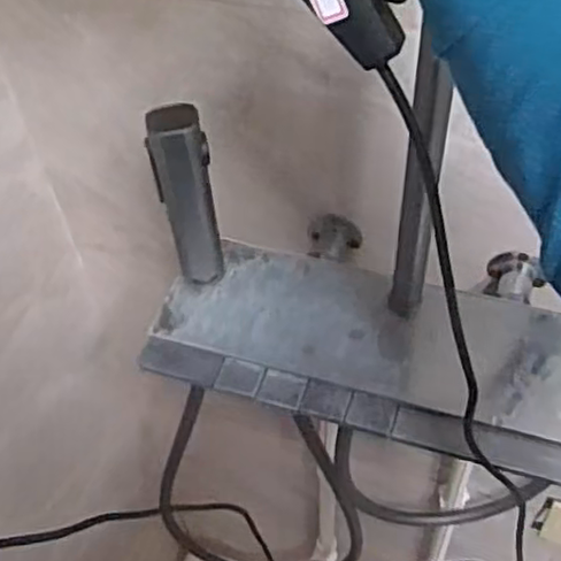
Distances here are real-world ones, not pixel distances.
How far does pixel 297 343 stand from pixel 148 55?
239 mm

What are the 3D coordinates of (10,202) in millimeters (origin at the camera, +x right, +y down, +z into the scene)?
(-241, -69, 680)

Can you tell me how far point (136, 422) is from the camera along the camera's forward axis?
105.0 centimetres

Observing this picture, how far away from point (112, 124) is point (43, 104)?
0.216 feet

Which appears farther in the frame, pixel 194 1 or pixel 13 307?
pixel 13 307

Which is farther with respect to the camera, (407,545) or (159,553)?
(159,553)

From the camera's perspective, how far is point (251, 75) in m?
0.55

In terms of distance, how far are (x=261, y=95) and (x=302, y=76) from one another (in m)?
0.04

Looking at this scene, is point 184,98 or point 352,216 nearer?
point 184,98

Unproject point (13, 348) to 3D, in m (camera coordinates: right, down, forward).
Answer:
(-0.259, 0.066, 0.734)

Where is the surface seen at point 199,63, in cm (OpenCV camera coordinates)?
(-5.9, -15.8, 55.9)

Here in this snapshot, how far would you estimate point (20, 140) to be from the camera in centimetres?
67.5

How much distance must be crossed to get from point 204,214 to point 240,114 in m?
0.09

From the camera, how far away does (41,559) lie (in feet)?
2.85

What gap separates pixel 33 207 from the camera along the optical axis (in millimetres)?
720

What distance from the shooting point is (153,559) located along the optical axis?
50.01 inches

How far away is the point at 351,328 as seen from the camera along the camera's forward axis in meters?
0.56

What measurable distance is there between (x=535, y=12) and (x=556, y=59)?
16 mm

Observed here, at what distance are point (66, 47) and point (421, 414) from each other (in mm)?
383

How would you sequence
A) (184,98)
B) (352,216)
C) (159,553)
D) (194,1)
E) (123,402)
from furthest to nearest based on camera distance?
(159,553) → (123,402) → (352,216) → (184,98) → (194,1)

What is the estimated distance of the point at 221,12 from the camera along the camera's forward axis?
1.727ft

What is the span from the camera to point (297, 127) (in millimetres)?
579

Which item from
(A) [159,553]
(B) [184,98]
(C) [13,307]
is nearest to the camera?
(B) [184,98]
